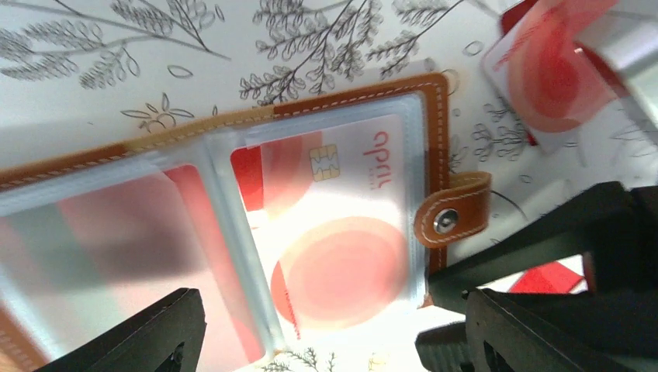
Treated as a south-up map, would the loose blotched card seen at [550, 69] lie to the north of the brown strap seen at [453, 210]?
no
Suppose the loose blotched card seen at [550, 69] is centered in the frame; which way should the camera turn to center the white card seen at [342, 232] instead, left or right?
left
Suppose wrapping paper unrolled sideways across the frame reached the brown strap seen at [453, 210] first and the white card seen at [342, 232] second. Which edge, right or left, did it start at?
right
